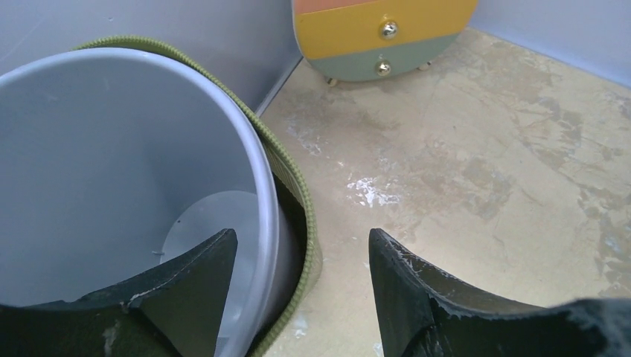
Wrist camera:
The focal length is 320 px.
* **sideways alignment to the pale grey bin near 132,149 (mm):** 175 left
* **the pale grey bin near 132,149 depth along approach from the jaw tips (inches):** 6
